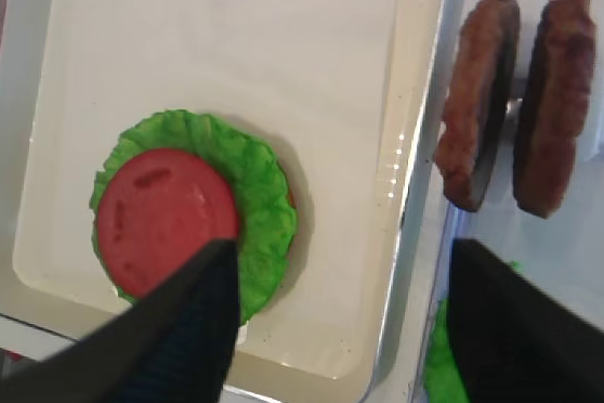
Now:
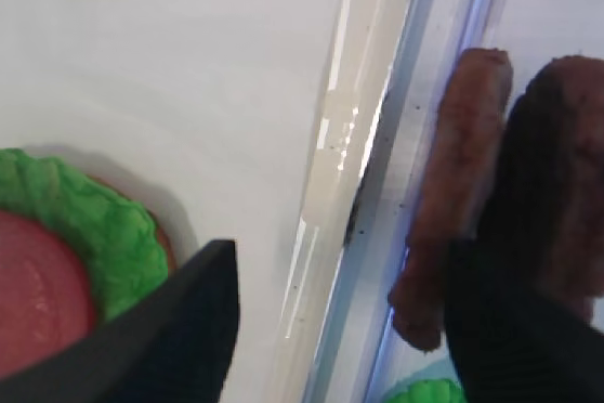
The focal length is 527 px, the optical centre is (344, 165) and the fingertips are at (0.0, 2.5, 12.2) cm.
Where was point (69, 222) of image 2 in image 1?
[218, 158]
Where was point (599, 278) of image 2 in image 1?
[572, 121]
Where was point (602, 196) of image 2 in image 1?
[567, 65]
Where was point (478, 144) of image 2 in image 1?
[482, 46]
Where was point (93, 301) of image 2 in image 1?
[237, 212]
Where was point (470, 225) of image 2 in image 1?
[480, 98]
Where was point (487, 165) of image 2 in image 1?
[489, 59]
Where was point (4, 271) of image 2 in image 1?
[178, 192]
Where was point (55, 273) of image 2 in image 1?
[211, 193]
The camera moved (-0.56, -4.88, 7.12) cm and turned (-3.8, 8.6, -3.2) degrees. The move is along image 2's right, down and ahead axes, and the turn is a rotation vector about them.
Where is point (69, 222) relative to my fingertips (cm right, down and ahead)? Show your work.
Match in image 1: (218, 158)
Lens distortion: small
Without the rotation = (218, 158) rotated by (3.8, -8.6, 3.2) degrees = (132, 112)
Shift in y = 112 - 222 = -110 px
Pixels from centre = 112 - 165 = -53 px
Depth = (focal length * move down - pixels from centre * move ahead) / shift = (527 * (-4.88) - (-53) * 7.12) / (-110) = (-2571.76 - (-377.36)) / (-110) = -2194.4 / (-110) = 19.9 cm
Right of the camera ~ -10.2 cm
Down from the camera ~ 2.1 cm
Offset = (right, down, depth) - fingertips = (-10.2, 2.1, 19.9) - (0.0, 2.5, 12.2) = (-10.2, -0.4, 7.7) cm
Would closing now pinch that exact spot? no
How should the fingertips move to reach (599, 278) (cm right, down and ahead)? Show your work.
Match in image 1: (572, 121)
Lens distortion: small
Without the rotation = (572, 121) rotated by (3.8, -8.6, 3.2) degrees = (487, 99)
Shift in y = 99 - 278 = -179 px
Pixels from centre = 99 - 165 = -66 px
Depth = (focal length * move down - pixels from centre * move ahead) / shift = (527 * (-4.88) - (-66) * 7.12) / (-179) = (-2571.76 - (-469.92)) / (-179) = -2101.84 / (-179) = 11.7 cm
Right of the camera = (x - centre x) * depth / focal length = (599 - 344) * 11.7 / 527 = 5.7 cm
Down from the camera = (y - centre y) * depth / focal length = (278 - 165) * 11.7 / 527 = 2.5 cm
Offset = (right, down, depth) - fingertips = (5.7, 2.5, 11.7) - (0.0, 2.5, 12.2) = (5.7, 0.0, -0.5) cm
Would closing now pinch that exact spot? no
